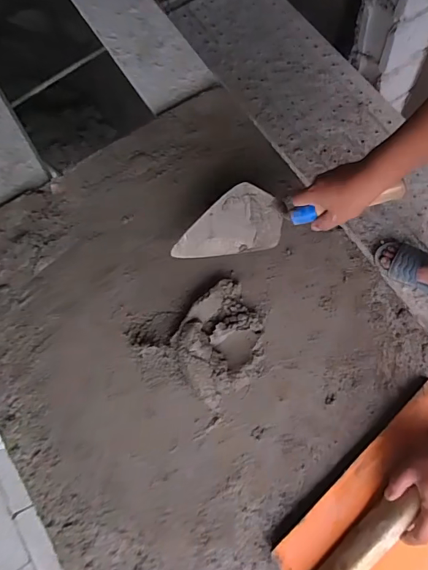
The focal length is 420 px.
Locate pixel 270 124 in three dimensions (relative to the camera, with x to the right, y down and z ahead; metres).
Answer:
(0.195, -0.543, 1.311)

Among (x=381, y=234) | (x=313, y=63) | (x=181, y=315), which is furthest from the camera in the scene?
(x=313, y=63)

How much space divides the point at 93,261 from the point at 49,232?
0.10 metres

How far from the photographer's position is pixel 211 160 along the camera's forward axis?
0.77 meters

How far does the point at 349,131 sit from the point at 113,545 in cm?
117.0

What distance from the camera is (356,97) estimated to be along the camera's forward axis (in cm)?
125.9

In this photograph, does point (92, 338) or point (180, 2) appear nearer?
point (92, 338)

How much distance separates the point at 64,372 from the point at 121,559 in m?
0.27

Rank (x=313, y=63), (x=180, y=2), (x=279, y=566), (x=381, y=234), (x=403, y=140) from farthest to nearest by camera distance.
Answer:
(x=180, y=2), (x=313, y=63), (x=381, y=234), (x=279, y=566), (x=403, y=140)

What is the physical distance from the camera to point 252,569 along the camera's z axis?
25.15 inches

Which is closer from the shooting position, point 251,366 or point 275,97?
point 251,366

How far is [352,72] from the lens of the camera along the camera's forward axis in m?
1.28

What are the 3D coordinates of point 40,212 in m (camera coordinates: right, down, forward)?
(-0.294, -0.144, 0.825)

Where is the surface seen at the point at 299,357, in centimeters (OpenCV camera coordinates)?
(14.6, 10.9, 68.1)

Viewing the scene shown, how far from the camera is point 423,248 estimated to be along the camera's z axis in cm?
113.8

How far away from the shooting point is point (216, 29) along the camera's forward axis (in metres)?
1.41

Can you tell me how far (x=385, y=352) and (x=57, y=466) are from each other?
1.690 ft

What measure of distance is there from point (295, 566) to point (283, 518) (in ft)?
0.19

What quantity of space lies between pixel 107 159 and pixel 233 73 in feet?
2.63

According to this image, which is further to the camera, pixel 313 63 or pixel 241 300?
pixel 313 63

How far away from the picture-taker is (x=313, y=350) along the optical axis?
0.68m

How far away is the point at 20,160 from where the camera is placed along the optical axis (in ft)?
2.94

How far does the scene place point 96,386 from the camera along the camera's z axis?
2.410 ft
